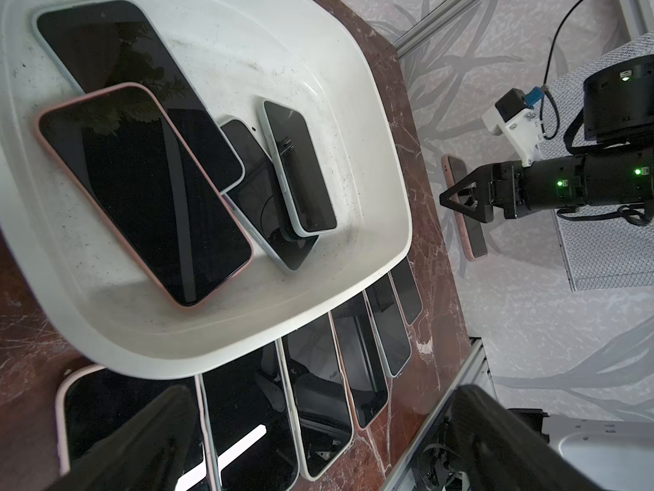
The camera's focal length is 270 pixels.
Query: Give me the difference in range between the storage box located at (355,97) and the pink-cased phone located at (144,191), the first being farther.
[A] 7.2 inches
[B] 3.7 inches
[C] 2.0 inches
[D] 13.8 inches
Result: A
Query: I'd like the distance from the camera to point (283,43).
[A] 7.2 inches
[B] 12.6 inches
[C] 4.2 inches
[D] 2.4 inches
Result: B
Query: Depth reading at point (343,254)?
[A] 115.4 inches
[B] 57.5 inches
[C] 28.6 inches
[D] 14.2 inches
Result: D
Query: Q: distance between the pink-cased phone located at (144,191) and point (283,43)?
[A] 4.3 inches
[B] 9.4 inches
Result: B
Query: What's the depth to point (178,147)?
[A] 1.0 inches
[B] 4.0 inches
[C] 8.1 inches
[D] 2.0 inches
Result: C
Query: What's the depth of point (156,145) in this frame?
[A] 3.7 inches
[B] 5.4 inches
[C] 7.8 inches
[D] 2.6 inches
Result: C
